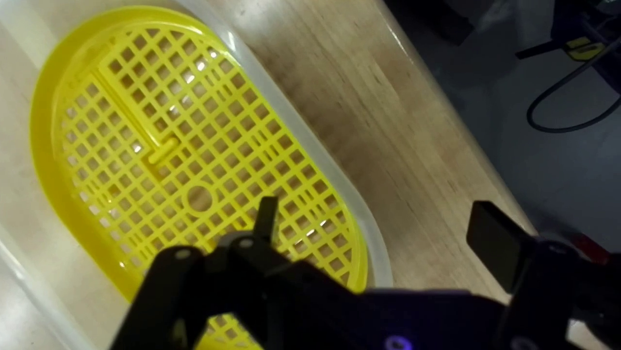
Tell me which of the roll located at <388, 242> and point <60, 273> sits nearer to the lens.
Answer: Not in view.
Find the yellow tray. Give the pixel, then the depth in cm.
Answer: <42, 127>, 22 centimeters
